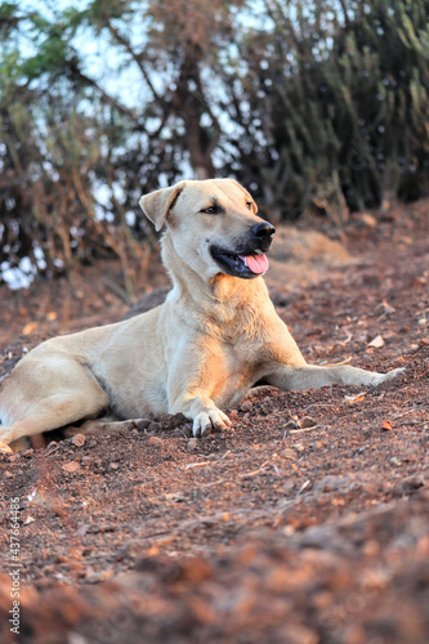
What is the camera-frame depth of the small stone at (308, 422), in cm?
343.1
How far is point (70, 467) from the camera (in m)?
3.613
